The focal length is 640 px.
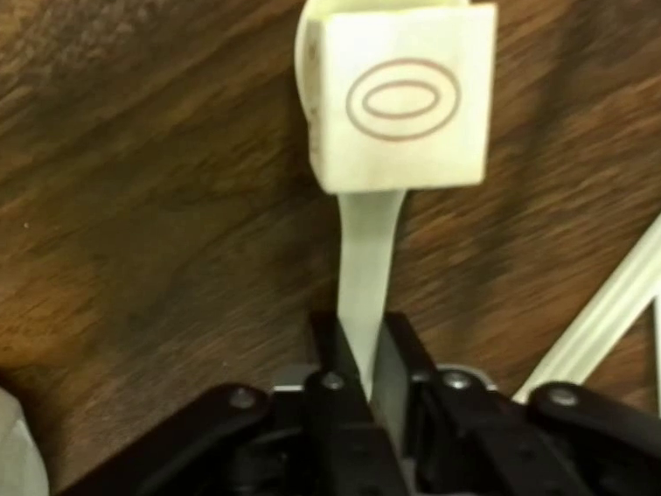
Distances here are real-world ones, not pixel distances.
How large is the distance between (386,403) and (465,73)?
8.2 centimetres

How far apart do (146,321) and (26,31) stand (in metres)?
0.08

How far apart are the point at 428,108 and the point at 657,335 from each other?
0.349ft

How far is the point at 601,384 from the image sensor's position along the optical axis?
194 millimetres

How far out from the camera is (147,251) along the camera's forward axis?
0.540 feet

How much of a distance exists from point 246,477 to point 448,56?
8.4 cm

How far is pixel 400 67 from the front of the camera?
0.12m

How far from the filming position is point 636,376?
0.19m

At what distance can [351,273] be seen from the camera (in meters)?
0.16

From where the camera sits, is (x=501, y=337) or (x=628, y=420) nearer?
(x=628, y=420)

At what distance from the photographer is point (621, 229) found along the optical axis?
0.568 feet

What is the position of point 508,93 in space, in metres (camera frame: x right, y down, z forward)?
(0.040, -0.035, 0.155)

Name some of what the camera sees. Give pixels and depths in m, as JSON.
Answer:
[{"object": "cream plastic spoon", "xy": [369, 247], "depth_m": 0.159}]

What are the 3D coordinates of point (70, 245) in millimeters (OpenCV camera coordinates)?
(-68, -1, 162)

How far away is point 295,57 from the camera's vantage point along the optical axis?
146 mm

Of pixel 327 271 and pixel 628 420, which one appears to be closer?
pixel 628 420

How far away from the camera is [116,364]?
179 mm

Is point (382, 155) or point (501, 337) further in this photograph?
point (501, 337)
